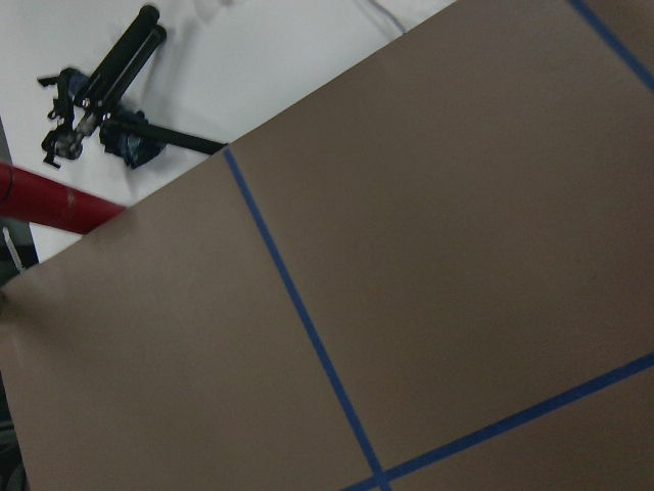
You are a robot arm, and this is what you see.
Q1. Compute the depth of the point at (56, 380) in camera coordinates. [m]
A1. 0.573

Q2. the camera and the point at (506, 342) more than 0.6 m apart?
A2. No.

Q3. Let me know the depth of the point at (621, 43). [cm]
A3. 44.6

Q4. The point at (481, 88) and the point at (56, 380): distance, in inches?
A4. 23.1

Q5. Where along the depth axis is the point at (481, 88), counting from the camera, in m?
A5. 0.479

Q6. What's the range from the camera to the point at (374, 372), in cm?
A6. 46.1

